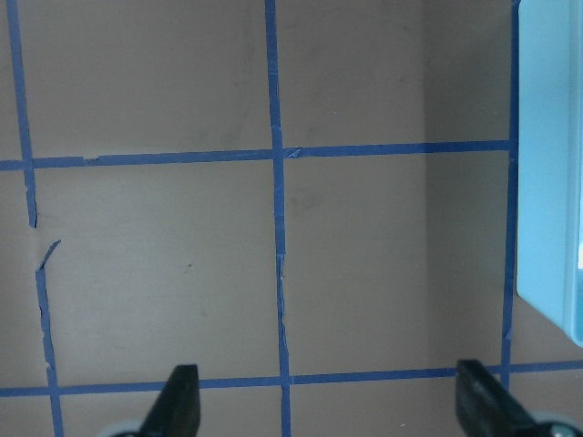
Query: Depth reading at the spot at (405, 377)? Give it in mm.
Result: It's 459 millimetres away.
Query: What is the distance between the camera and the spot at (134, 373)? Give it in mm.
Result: That's 450 millimetres.
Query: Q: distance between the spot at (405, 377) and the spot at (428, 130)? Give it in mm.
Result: The distance is about 265 millimetres.
